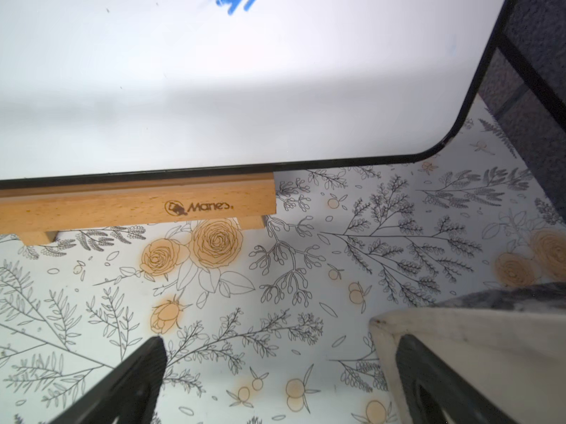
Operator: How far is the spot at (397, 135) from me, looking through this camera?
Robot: roughly 5.7 in
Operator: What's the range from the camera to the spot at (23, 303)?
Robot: roughly 6.1 in
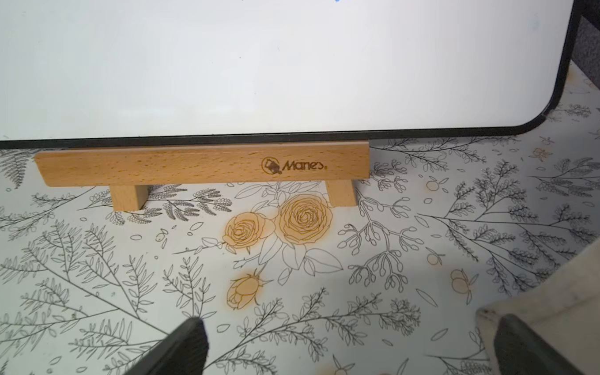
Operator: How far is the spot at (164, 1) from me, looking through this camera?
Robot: roughly 6.5 in
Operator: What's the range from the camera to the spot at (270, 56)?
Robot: roughly 6.6 in
